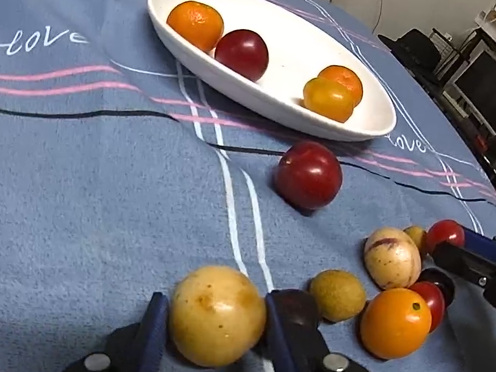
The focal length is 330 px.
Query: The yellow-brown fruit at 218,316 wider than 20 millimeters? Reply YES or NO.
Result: YES.
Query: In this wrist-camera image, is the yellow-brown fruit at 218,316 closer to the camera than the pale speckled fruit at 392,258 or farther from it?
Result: Closer.
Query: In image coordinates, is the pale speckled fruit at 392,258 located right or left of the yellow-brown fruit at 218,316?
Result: Right.
